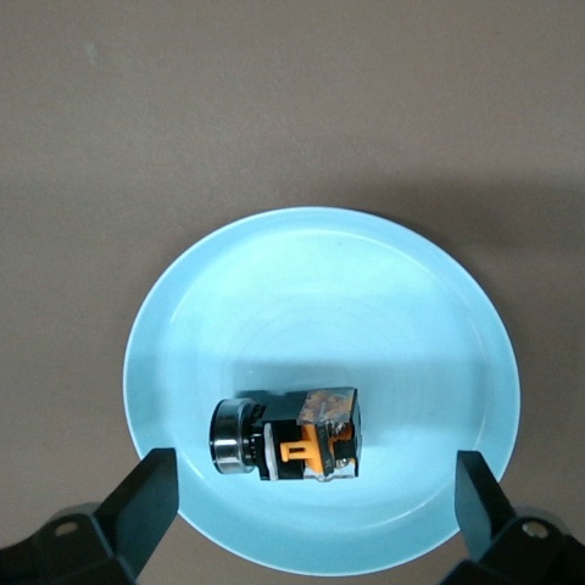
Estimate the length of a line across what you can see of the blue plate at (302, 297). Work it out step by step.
Real span ≈ 18.3 cm
Edge pixels: (124, 391), (518, 391)
Span in the image = 518 - 124 = 394 px
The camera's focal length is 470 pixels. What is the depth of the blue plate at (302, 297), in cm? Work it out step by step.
Distance = focal length * real span / span in the image = 470 * 18.3 / 394 = 21.8 cm
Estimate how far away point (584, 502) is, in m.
0.242
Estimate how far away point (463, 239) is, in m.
0.217
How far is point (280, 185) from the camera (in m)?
0.217
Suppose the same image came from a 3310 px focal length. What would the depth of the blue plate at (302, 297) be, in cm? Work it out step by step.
Distance = focal length * real span / span in the image = 3310 * 18.3 / 394 = 153.7 cm
